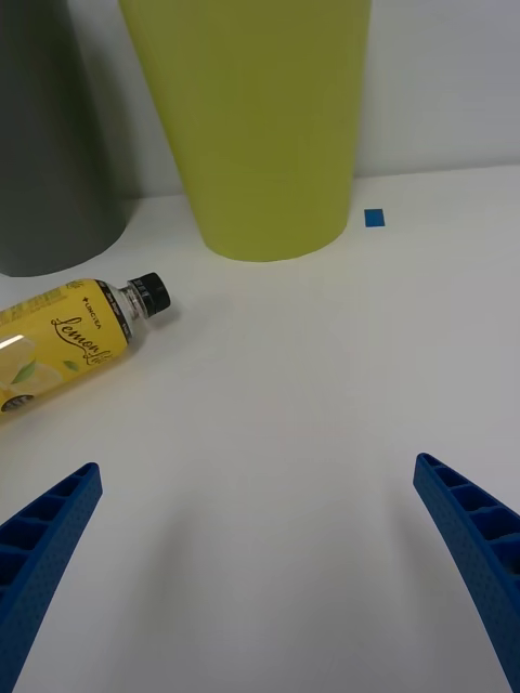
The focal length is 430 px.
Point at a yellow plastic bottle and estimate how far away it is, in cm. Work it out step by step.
Location: (67, 339)
Endpoints: (52, 291), (92, 370)
Apparent span = sqrt((92 - 52)**2 + (370 - 291)**2) = 89 px
Physical span ~ 6.2 cm
Depth = focal length * physical span / apparent span = 430 * 6.2 / 89 = 30.0 cm
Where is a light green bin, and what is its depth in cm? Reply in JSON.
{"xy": [257, 120], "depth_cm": 31.3}
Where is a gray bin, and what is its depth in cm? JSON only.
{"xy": [51, 141], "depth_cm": 38.0}
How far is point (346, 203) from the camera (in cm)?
41.4
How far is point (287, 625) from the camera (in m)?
0.187
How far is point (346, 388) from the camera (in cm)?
28.1
